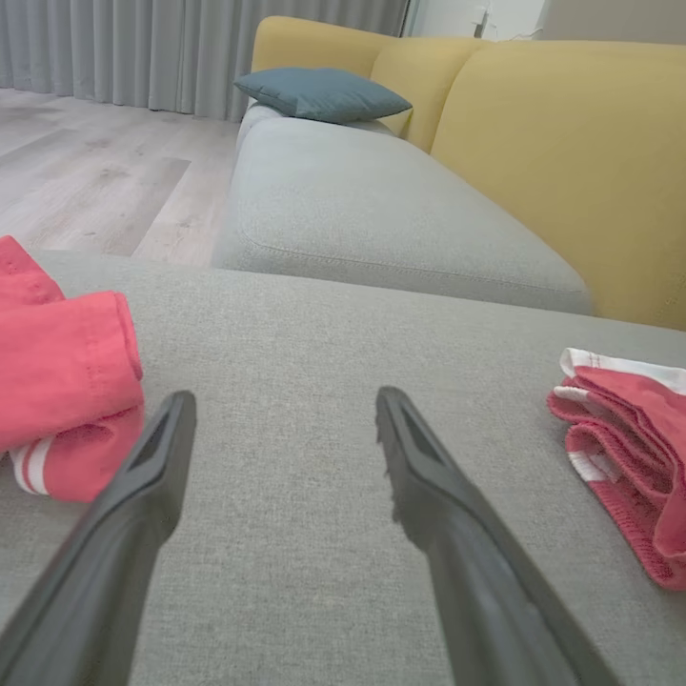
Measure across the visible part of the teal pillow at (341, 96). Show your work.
Real span ≈ 64.5 cm
Edges: (234, 83), (411, 105)
Apparent span = √((411 − 234)² + (105 − 83)²) = 178 px
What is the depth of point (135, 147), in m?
2.283
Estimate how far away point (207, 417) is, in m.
0.258
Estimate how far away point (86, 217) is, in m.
1.445
